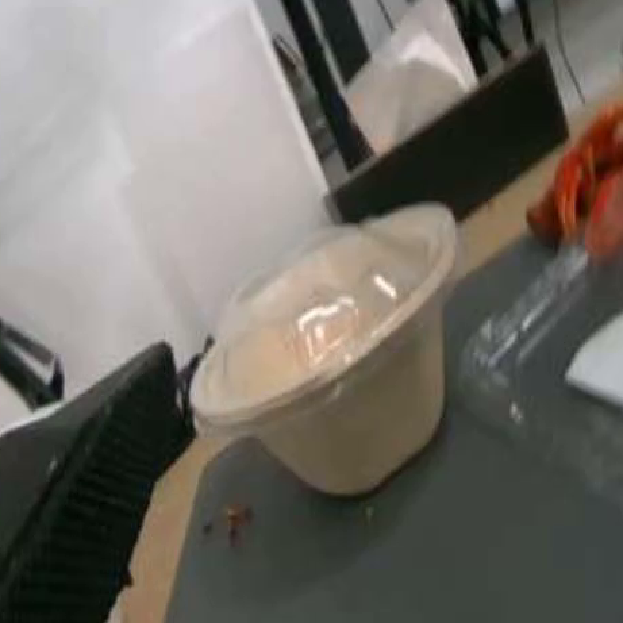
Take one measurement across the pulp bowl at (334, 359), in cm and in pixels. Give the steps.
True span: about 14.0 cm
Edge pixels: (284, 465), (409, 207)
Span in pixels = sqrt((409 - 284)^2 + (465 - 207)^2) = 287 px
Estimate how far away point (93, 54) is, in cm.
63.8
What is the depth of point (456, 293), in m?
0.46
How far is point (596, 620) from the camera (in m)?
0.18
